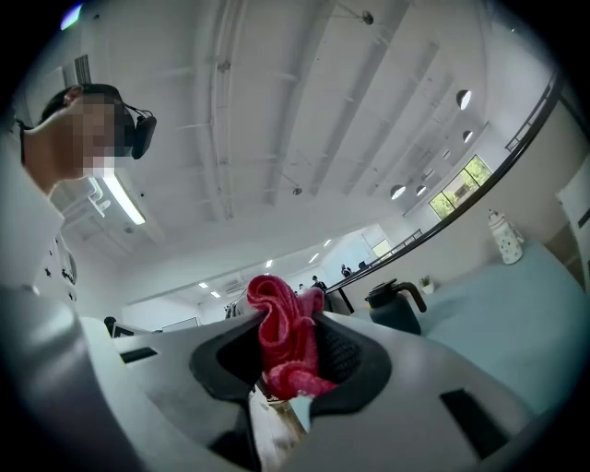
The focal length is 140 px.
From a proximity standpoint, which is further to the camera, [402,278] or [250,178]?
[250,178]

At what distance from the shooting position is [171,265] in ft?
7.455

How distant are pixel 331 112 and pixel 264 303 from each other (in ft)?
11.849

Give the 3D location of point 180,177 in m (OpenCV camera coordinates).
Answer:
(-1.947, -1.067, 1.853)

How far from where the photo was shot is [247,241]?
3.024 m

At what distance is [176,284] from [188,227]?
128.5 cm

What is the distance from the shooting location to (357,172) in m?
4.202

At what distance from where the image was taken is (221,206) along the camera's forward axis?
8.780 ft

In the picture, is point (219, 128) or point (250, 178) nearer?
point (219, 128)

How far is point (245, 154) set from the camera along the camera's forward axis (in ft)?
7.523

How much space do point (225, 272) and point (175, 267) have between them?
1.068 meters

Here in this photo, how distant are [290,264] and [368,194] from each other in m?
4.479

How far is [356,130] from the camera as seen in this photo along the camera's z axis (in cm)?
283.0

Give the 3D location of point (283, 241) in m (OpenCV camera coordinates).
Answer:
(-0.270, 0.025, 3.332)

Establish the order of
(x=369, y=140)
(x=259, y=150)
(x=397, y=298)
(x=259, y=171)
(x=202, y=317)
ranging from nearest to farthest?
(x=397, y=298), (x=259, y=150), (x=259, y=171), (x=369, y=140), (x=202, y=317)

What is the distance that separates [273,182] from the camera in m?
3.155

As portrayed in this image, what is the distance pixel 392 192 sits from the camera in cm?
336.0

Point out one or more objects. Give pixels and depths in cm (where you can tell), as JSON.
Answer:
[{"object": "cloth", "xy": [288, 342]}, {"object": "kettle", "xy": [395, 306], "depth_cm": 34.0}]
